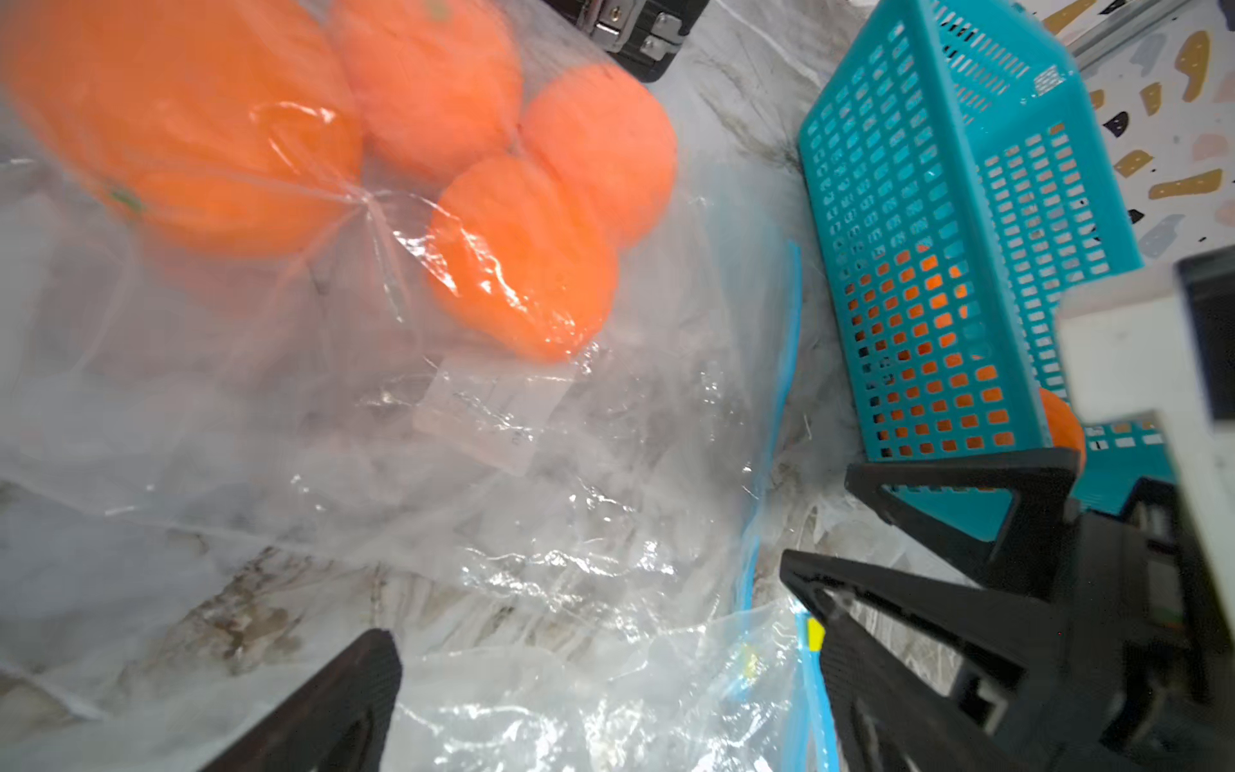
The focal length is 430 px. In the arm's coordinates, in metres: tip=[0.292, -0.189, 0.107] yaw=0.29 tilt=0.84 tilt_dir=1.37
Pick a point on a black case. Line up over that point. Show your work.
Black case: pixel (645, 44)
Where the gripper would land: (503, 590)
Gap right in the picture ~ 0.053 m
Gap up in the picture ~ 0.259 m
Picture right, in the arm's axes = (cos(yaw), sin(yaw)) = (cos(0.29), sin(0.29)) = (0.958, 0.286)
Picture up, in the arm's axes = (-sin(yaw), cos(yaw)) = (-0.286, 0.958)
Move = gap right * picture right + gap up * picture up = 0.053 * (0.958, 0.286) + 0.259 * (-0.286, 0.958) = (-0.023, 0.263) m
Target = tip + move = (0.292, -0.189) + (-0.023, 0.263) = (0.269, 0.074) m
Distance to move = sqrt((-0.023)**2 + 0.263**2) = 0.264 m
Lined up before moving (within 0.02 m)? 0.264 >= 0.02, so no
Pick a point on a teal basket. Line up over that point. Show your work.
Teal basket: pixel (967, 204)
Where the gripper would land: (503, 590)
Gap right in the picture ~ 0.202 m
Gap up in the picture ~ 0.171 m
Picture right, in the arm's axes = (cos(yaw), sin(yaw)) = (cos(0.29), sin(0.29)) = (0.958, 0.286)
Picture up, in the arm's axes = (-sin(yaw), cos(yaw)) = (-0.286, 0.958)
Move = gap right * picture right + gap up * picture up = 0.202 * (0.958, 0.286) + 0.171 * (-0.286, 0.958) = (0.145, 0.222) m
Target = tip + move = (0.292, -0.189) + (0.145, 0.222) = (0.437, 0.033) m
Distance to move = sqrt(0.145**2 + 0.222**2) = 0.265 m
Lined up before moving (within 0.02 m)? 0.265 >= 0.02, so no
